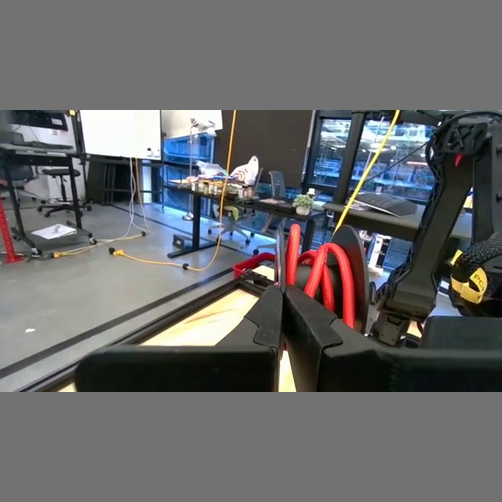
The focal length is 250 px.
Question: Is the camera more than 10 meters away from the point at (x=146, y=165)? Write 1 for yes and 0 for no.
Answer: 0

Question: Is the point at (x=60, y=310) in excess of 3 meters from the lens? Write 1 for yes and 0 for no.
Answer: 0

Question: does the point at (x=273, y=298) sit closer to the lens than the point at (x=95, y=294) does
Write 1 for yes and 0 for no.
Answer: 1

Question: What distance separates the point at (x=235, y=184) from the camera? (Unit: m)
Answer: 2.32 meters

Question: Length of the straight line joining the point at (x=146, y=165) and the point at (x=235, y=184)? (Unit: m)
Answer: 3.31 meters

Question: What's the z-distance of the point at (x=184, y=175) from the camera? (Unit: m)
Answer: 4.66 meters

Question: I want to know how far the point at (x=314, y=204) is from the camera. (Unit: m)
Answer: 1.95 meters

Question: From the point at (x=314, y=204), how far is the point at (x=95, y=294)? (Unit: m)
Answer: 1.89 meters

